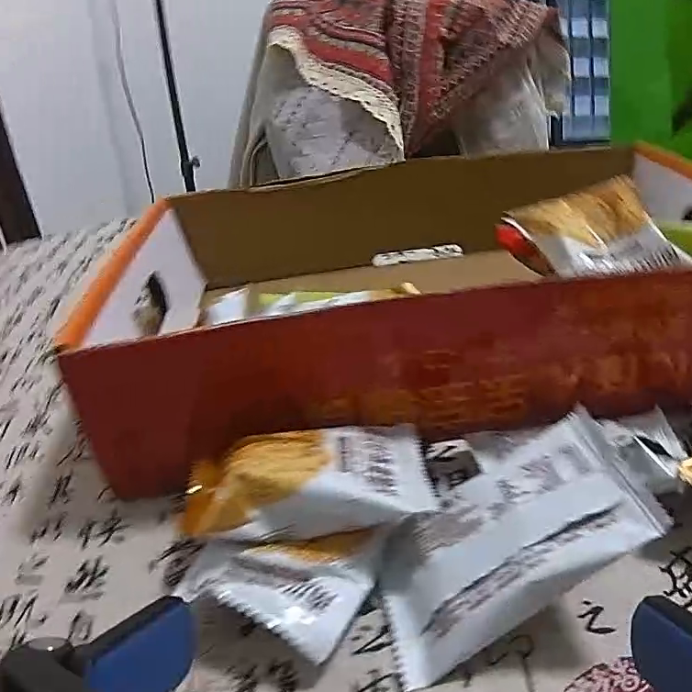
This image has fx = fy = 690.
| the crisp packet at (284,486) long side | 0.079 m |
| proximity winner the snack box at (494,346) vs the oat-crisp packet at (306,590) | the oat-crisp packet |
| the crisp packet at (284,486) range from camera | 0.207 m |
